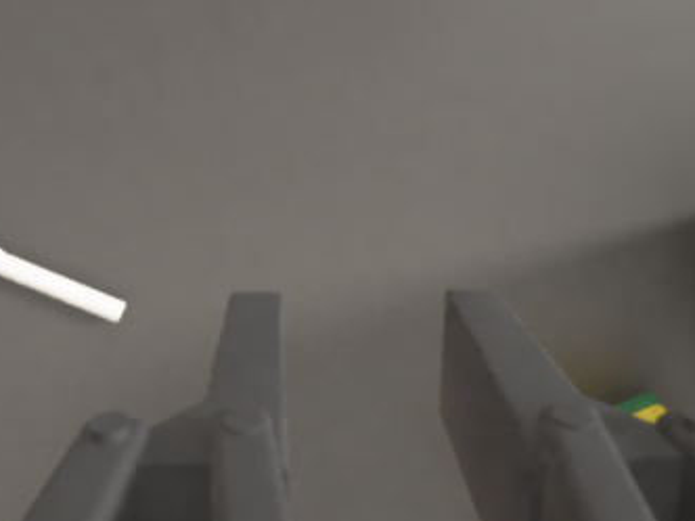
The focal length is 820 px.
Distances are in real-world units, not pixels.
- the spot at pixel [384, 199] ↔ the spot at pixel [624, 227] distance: 7 cm
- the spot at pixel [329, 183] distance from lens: 24 cm
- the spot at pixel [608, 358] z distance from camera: 27 cm
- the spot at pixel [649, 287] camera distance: 26 cm
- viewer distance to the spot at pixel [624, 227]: 26 cm
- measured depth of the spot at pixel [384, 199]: 24 cm
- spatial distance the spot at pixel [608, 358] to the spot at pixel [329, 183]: 11 cm
